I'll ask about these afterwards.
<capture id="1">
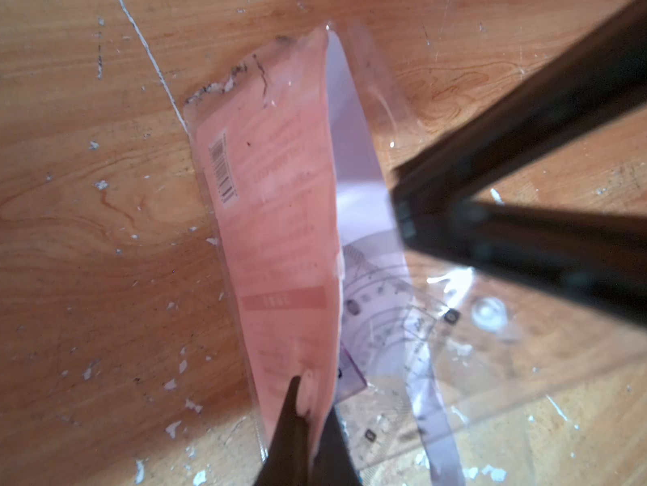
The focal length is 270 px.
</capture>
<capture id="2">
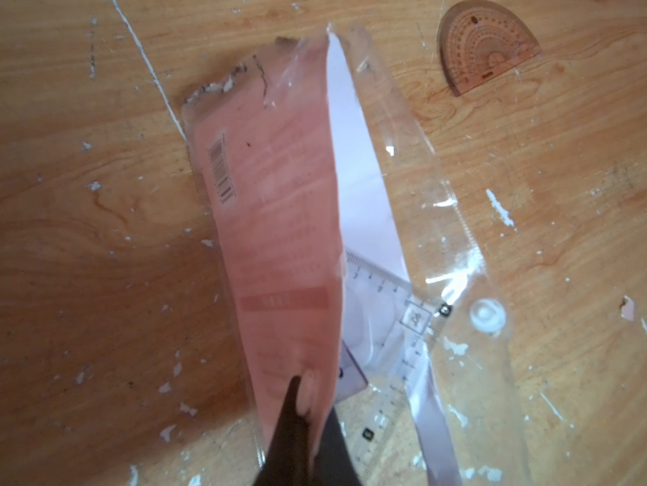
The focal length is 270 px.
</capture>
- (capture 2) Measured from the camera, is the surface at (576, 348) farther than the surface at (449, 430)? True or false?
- true
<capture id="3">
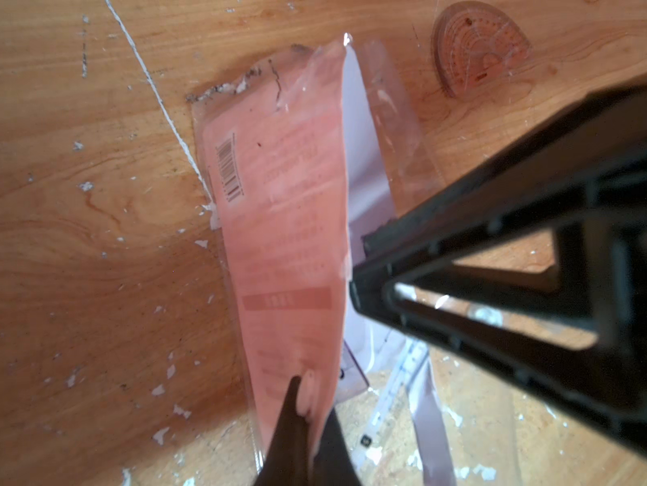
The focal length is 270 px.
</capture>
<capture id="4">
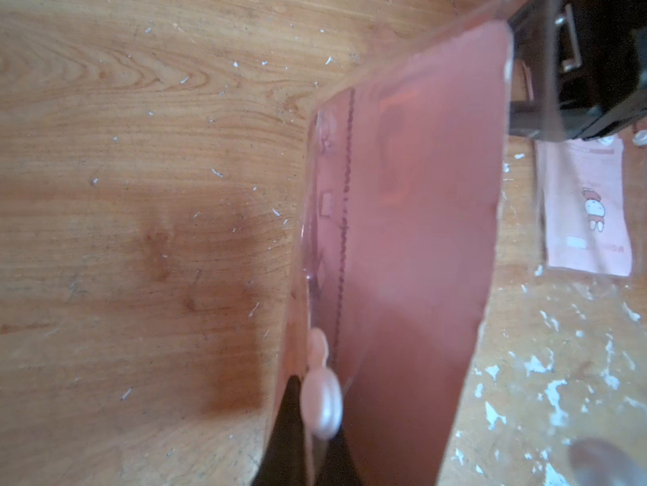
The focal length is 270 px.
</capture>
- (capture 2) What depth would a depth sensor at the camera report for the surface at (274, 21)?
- ~15.4 cm
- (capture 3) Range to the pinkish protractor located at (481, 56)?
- ~20.5 cm
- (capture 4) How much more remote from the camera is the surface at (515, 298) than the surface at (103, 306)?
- ~7.1 cm
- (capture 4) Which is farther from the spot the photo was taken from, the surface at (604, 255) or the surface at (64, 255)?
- the surface at (604, 255)
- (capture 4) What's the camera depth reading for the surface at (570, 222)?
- ~21.8 cm
